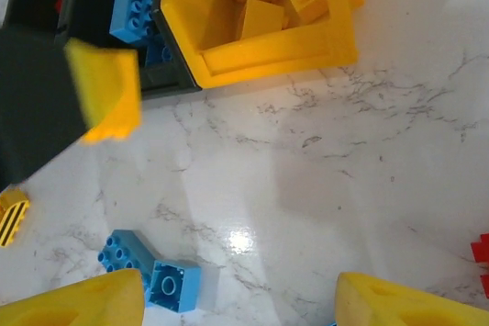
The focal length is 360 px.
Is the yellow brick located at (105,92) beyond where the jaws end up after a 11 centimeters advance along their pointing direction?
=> no
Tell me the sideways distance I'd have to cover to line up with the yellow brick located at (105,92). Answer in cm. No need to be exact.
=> left 6 centimeters
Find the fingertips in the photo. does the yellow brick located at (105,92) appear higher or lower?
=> higher
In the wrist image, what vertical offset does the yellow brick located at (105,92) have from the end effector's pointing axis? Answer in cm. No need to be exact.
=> up 3 centimeters
